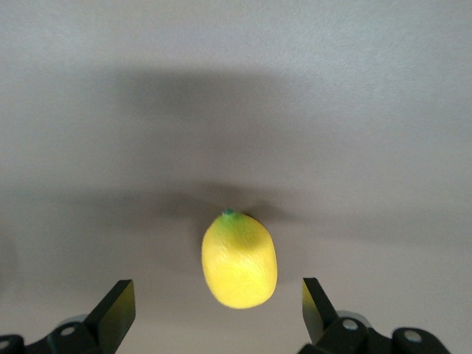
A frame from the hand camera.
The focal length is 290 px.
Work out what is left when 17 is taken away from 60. Taking 17 away from 60 leaves 43.
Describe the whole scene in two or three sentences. A yellow fruit-like object with a green tip lies on a plain pale grey surface. Two black gripper fingers reach in from the bottom corners, and soft dark shadows fall across the surface.
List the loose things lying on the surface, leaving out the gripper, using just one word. Fruit
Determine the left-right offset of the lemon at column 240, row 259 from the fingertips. Right 1.3 cm.
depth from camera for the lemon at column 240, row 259 21.1 cm.
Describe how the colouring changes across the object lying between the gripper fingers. It is mostly bright yellow and shades to green around the tip at its top.
